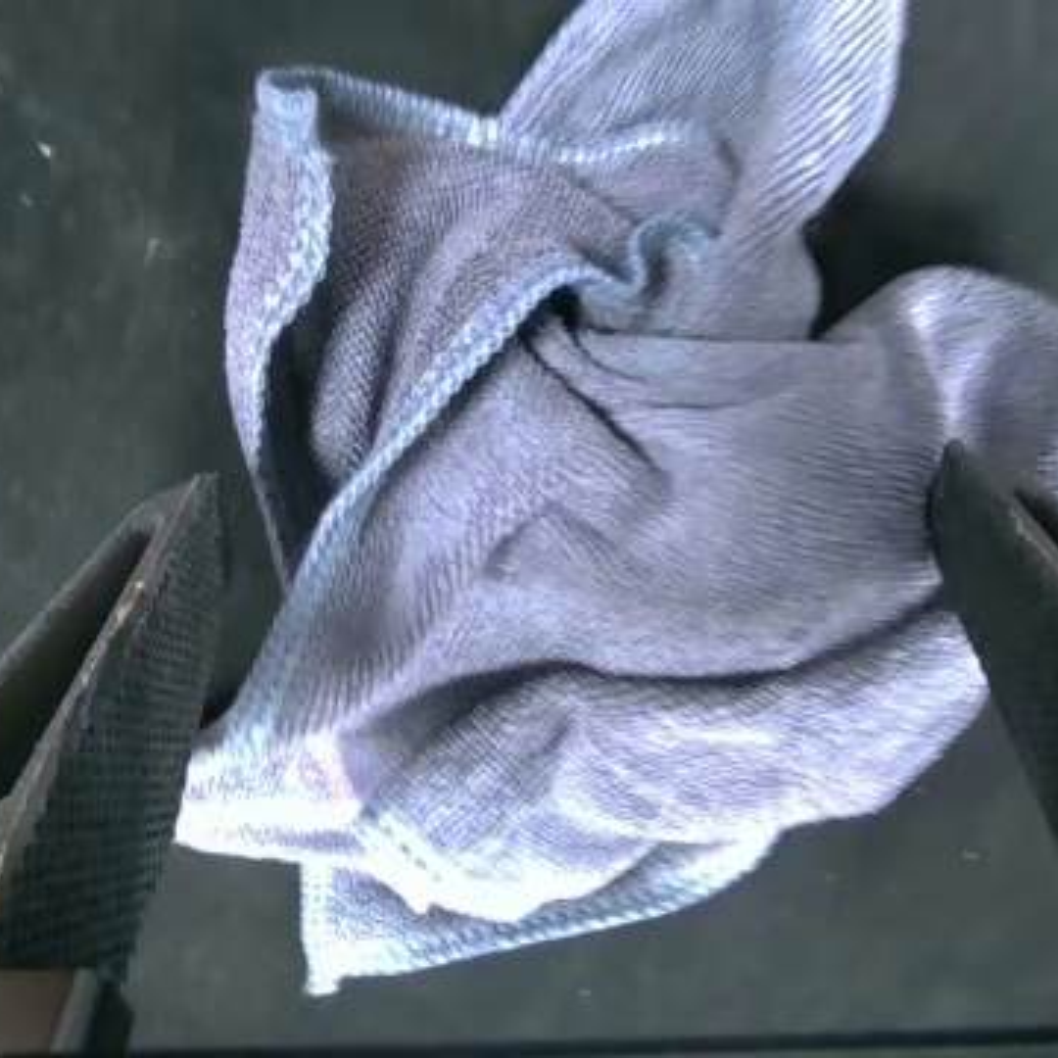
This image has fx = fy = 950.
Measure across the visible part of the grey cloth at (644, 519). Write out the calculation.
True size ≈ 14.6 cm
Opposite edges: (542, 57), (725, 883)
Size in the image = √((725 - 542)² + (883 - 57)²) = 846 px
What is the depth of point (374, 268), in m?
0.135
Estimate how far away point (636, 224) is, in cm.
13.1
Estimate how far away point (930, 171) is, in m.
0.161
